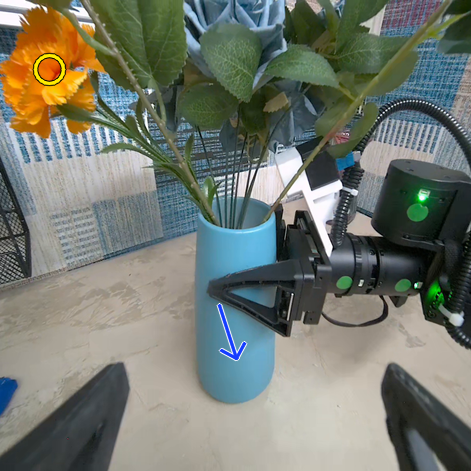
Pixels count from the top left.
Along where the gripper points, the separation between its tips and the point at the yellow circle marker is 4.8in.
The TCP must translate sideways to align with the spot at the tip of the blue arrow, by 0.5in left.
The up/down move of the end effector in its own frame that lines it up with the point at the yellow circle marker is 3.8in up.
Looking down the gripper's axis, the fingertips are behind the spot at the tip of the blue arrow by 4.8in.
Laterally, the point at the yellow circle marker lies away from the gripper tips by 4.7in left.
